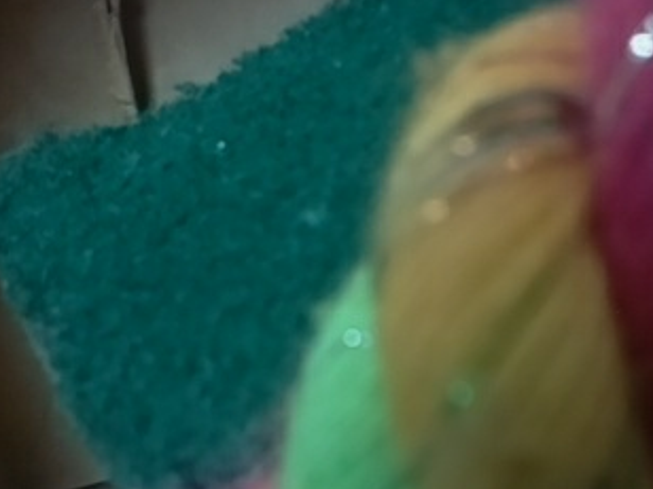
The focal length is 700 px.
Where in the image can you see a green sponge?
[196,257]

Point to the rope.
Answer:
(577, 301)

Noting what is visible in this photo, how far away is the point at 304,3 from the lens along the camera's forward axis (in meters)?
0.200

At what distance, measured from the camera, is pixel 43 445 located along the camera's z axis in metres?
0.213

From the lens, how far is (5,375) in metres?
0.216

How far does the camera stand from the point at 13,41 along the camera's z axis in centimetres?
20.8

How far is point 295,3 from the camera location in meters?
0.200

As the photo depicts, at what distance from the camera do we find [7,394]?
0.709 feet
